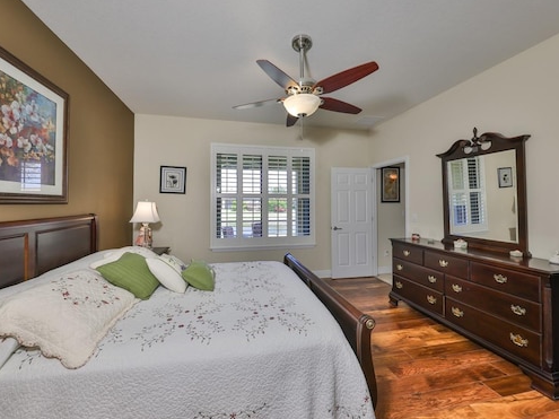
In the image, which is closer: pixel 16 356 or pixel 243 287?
pixel 16 356

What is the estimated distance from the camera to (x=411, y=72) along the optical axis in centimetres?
280

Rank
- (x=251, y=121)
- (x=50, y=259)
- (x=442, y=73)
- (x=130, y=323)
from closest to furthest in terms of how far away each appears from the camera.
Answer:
(x=130, y=323)
(x=50, y=259)
(x=442, y=73)
(x=251, y=121)

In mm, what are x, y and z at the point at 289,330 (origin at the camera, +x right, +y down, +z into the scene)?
(44, 626, 1386)

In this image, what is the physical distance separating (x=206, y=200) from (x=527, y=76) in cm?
402

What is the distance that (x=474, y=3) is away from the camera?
183 centimetres

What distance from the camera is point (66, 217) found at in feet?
6.78

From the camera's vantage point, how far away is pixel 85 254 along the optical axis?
2.35 metres

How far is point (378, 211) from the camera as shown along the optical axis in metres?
4.97

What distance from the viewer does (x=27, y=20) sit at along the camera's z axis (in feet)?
5.47

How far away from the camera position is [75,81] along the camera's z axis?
2231 millimetres

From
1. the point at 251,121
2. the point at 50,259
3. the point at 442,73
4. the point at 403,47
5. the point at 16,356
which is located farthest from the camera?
the point at 251,121

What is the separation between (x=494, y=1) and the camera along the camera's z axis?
1817 millimetres

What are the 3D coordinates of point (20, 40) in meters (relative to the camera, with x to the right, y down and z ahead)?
(-1.76, -1.15, 1.61)

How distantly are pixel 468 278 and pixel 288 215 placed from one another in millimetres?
2579

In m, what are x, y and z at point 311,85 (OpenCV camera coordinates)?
(0.23, -0.97, 1.99)

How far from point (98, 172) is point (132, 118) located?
57.0 inches

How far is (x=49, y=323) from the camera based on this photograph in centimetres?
113

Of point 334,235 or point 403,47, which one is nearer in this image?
point 403,47

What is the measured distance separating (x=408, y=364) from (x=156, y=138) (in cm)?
417

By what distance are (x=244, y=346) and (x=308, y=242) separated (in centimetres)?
339

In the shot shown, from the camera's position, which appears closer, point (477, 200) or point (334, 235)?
point (477, 200)

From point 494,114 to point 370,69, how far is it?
1.79m
